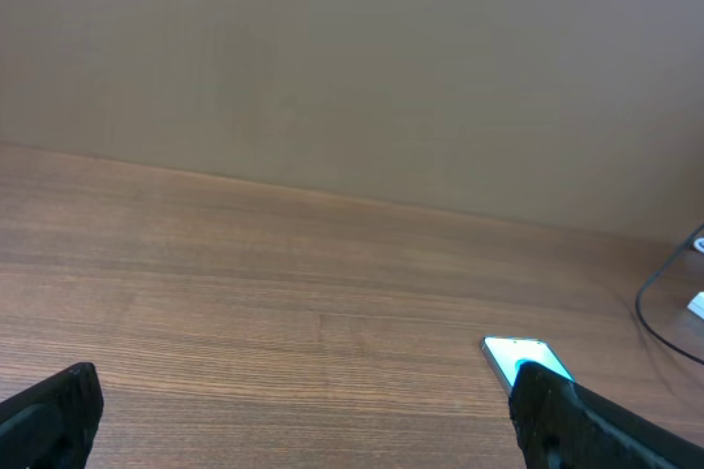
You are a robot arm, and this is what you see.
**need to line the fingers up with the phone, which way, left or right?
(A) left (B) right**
(B) right

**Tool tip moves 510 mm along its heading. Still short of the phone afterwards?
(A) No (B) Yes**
(A) No

